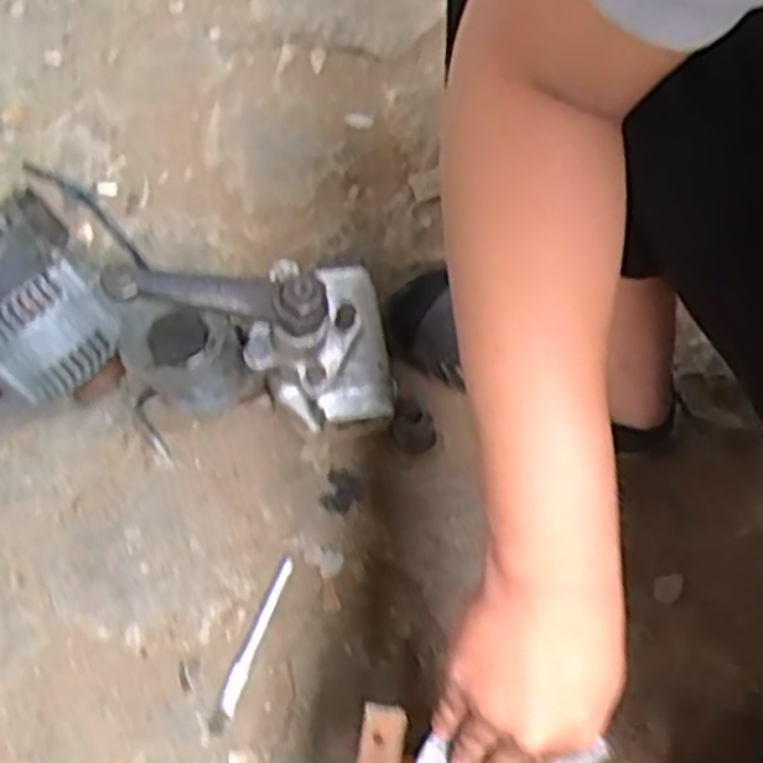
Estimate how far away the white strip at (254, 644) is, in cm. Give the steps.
Edge pixels: (288, 555), (222, 716)
True size ≈ 15.5 cm
Size in pixels = √((288 - 222)² + (716 - 555)²) = 174 px
Focal length ≈ 860 px
Depth = focal length × true size / size in pixels = 860 × 15.5 / 174 = 76.6 cm
